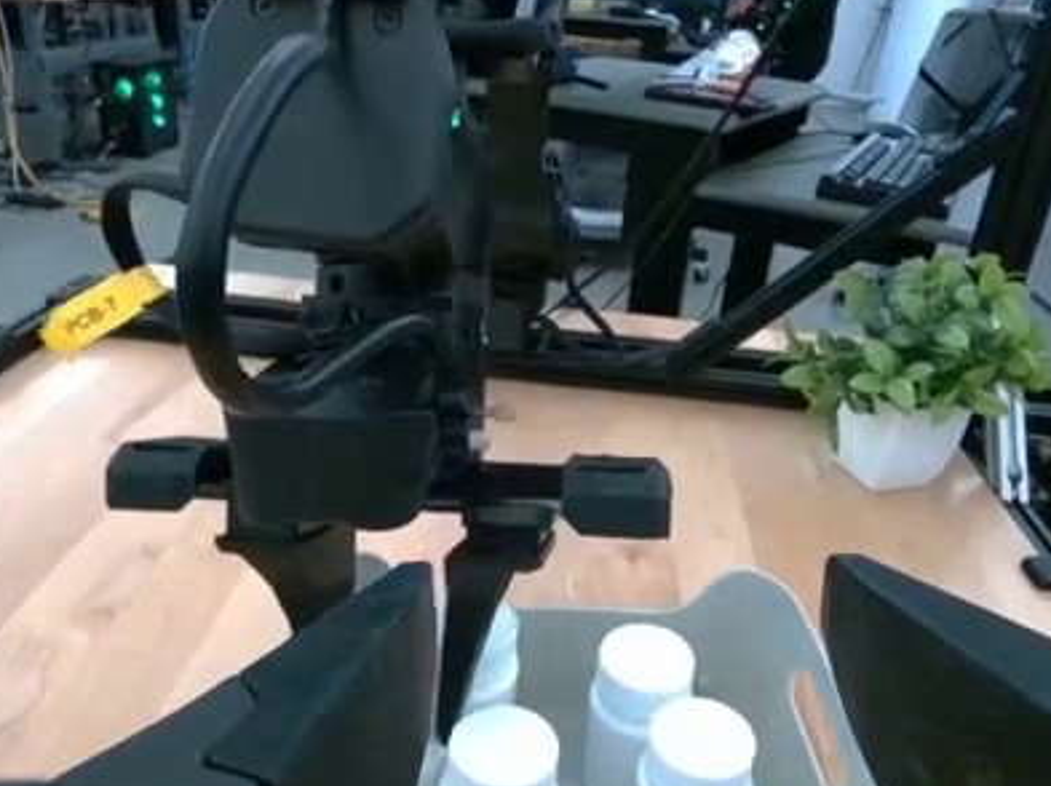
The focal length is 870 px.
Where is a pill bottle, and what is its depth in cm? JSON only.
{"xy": [693, 763], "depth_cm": 28.4}
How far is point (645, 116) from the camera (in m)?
1.089
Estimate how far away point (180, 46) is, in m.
4.805
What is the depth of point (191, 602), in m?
0.438
